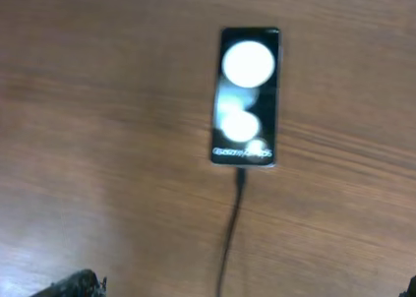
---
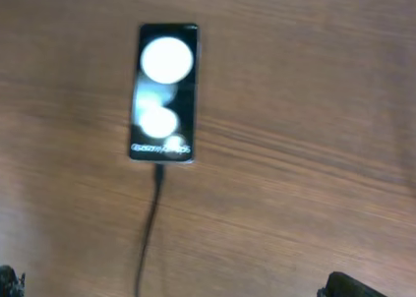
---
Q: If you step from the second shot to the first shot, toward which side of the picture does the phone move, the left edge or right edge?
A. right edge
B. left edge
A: A.
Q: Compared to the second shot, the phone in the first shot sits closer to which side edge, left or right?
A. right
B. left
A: A.
